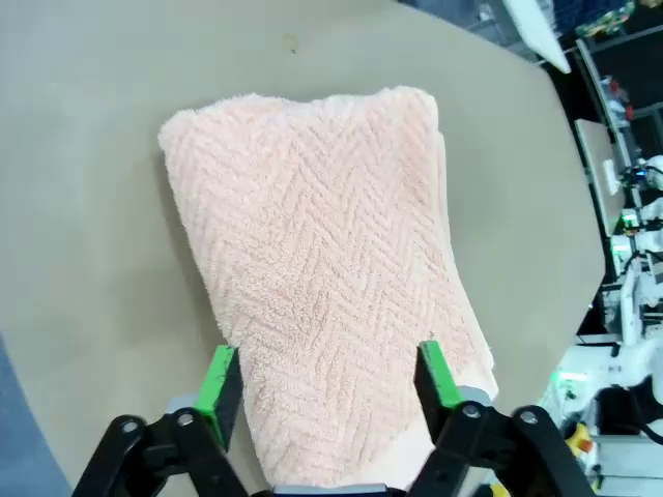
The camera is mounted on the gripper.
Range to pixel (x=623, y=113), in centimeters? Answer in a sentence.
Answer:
The depth of pixel (x=623, y=113) is 294.2 cm.
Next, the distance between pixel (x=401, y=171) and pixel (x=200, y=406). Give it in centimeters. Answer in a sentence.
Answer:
Taking depth into account, pixel (x=401, y=171) and pixel (x=200, y=406) are 20.3 cm apart.
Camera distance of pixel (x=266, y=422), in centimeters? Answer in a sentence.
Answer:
Pixel (x=266, y=422) sits 19.4 cm from the camera.
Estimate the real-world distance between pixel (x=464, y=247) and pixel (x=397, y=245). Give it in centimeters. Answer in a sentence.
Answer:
The distance from pixel (x=464, y=247) to pixel (x=397, y=245) is 18.7 cm.
